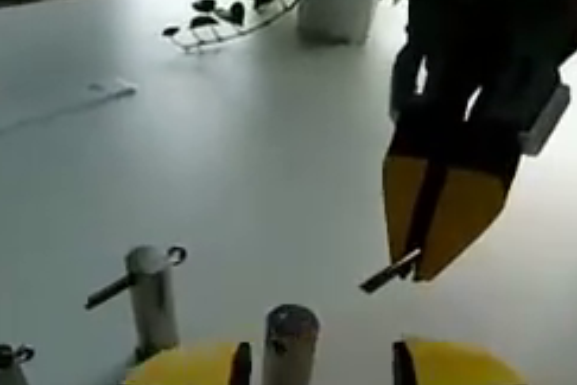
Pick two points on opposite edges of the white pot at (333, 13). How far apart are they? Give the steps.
Actual span ≈ 12.5 cm
Edges: (300, 8), (373, 8)
Span in pixels = 373 - 300 = 73 px
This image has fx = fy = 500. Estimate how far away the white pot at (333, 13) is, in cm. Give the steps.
Depth = focal length * actual span / span in pixels = 500 * 12.5 / 73 = 85.6 cm
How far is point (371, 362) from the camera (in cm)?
23.4
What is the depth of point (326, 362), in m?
0.23
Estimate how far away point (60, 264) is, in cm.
26.8
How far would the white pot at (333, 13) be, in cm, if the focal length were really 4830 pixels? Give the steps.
Depth = focal length * actual span / span in pixels = 4830 * 12.5 / 73 = 827.1 cm
